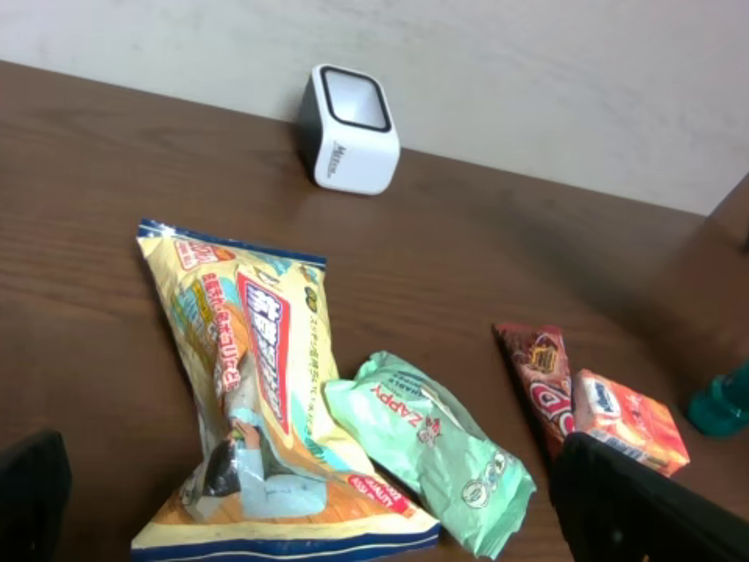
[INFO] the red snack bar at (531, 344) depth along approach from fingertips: 0.26 m
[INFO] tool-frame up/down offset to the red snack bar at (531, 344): down by 0.14 m
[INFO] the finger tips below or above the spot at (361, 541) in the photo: above
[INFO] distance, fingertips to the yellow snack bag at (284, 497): 0.11 m
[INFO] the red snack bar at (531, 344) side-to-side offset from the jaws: right by 0.17 m
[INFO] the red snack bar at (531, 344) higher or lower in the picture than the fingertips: higher
